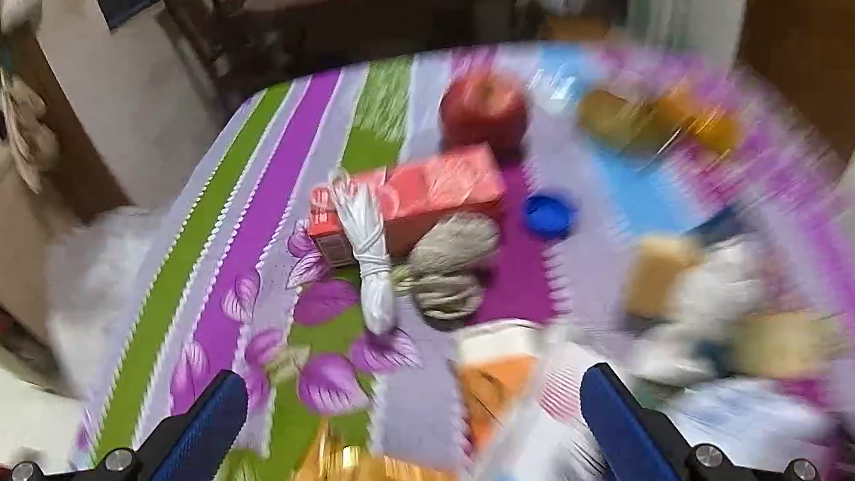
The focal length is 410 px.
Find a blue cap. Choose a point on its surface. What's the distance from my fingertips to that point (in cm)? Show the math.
Where the fingertips would meet: at (414, 372), depth: about 13.1 cm
Blue cap: at (548, 211), depth: about 28.0 cm
Forward = object depth - fingertip depth = 28.0 - 13.1 = 14.9 cm
Right of the fingertips: about 9.6 cm
Down from the fingertips: about -7.4 cm
Distance = sqrt(forward^2 + right^2 + down^2) = sqrt(14.9^2 + 9.6^2 + (-7.4)^2) = 19.2 cm
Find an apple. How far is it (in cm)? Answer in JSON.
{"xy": [482, 105], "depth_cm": 29.6}
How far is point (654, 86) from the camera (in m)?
0.402
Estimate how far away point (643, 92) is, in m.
0.308
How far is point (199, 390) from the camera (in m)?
0.231
